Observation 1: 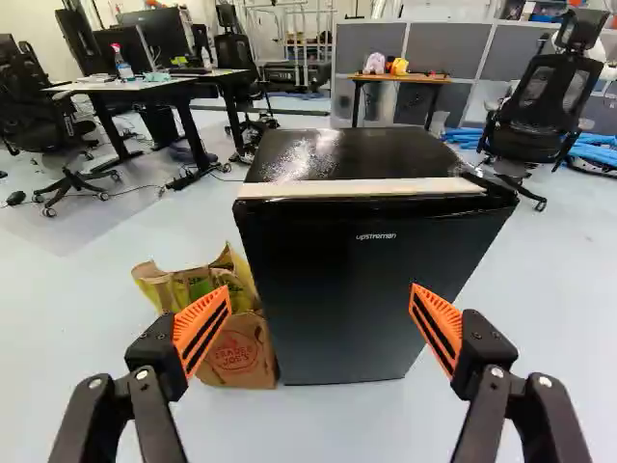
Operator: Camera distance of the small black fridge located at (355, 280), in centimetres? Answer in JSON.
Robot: {"result_cm": 46.5}
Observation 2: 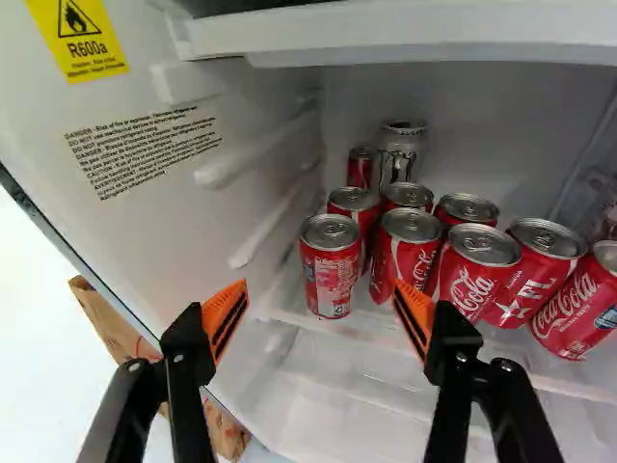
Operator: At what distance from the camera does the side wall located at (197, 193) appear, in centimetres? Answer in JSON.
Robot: {"result_cm": 15.8}
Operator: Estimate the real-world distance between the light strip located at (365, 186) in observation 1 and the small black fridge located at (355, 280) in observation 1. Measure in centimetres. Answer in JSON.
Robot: {"result_cm": 18.6}
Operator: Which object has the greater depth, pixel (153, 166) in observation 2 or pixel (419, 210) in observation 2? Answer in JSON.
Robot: {"result": "pixel (419, 210) in observation 2"}
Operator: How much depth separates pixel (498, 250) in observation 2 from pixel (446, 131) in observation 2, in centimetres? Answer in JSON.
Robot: {"result_cm": 14.9}
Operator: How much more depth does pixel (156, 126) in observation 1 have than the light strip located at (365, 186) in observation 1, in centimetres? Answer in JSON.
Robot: {"result_cm": 233.0}
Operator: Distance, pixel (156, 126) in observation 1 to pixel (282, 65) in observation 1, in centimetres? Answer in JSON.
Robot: {"result_cm": 303.4}
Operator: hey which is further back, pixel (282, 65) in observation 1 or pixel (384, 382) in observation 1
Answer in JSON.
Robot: {"result": "pixel (282, 65) in observation 1"}
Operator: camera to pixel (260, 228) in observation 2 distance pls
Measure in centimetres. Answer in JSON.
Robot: {"result_cm": 23.9}
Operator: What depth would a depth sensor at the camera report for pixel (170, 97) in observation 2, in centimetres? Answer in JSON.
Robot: {"result_cm": 12.6}
